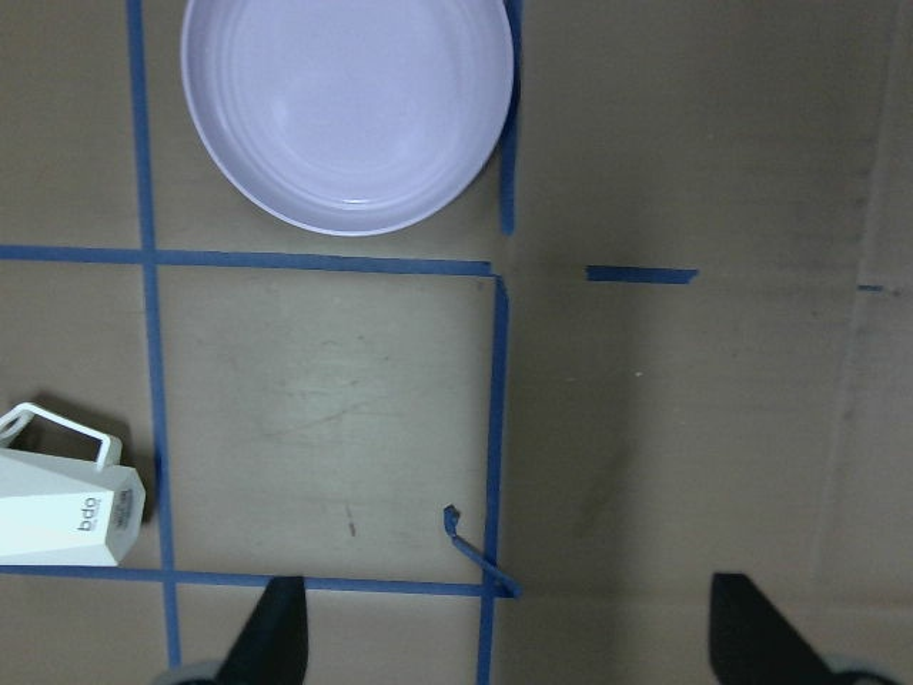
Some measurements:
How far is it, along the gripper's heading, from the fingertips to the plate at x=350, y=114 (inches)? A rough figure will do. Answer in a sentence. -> The axial distance from the jaws to the plate at x=350, y=114 is 11 in.
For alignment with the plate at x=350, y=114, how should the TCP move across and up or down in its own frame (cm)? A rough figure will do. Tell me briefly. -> You'd move 8 cm left and 18 cm up.
